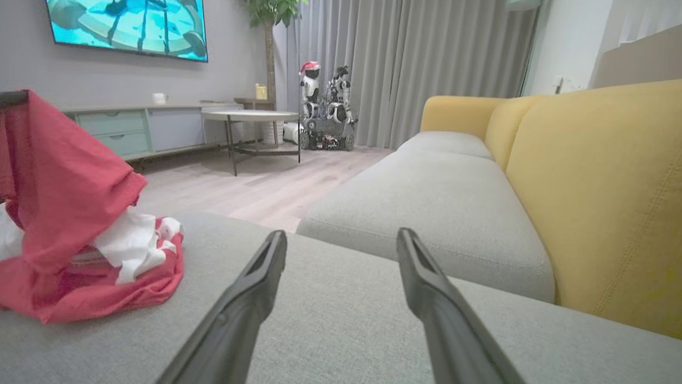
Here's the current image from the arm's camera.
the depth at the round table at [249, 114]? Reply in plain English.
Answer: The depth is 208 centimeters.
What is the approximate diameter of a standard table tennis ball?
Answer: About 40 millimetres.
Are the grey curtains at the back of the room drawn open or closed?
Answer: The grey curtains are drawn closed.
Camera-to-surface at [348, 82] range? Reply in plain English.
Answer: The surface at [348, 82] sits about 343 centimeters away.
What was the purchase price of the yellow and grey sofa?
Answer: The photo cannot show its price.
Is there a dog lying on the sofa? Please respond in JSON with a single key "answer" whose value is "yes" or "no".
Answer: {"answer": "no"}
